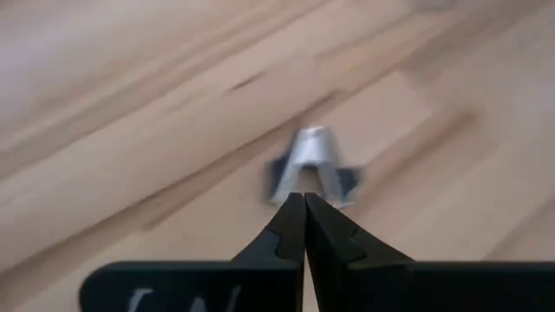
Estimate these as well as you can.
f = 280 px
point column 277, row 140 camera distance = 7.3 in
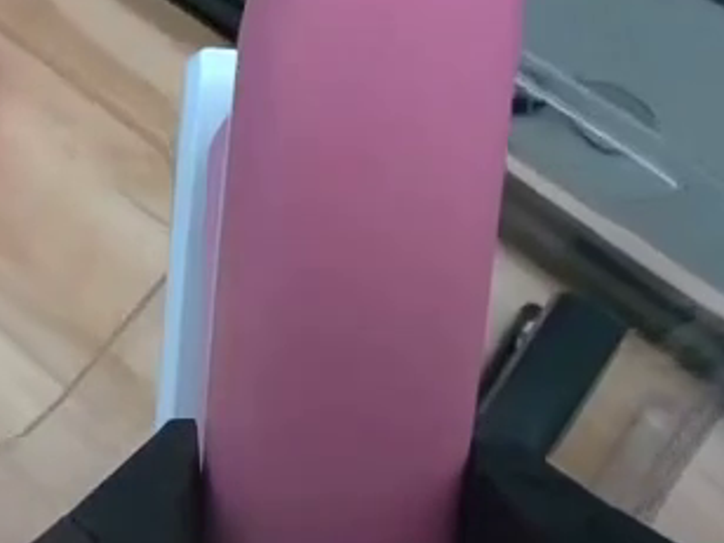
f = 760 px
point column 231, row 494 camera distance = 3.2 in
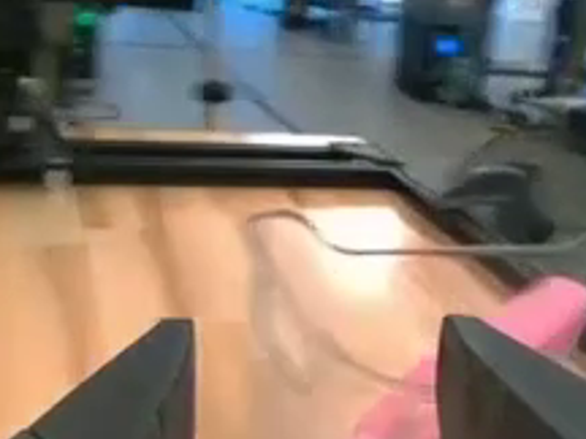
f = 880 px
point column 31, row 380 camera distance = 17.7 in
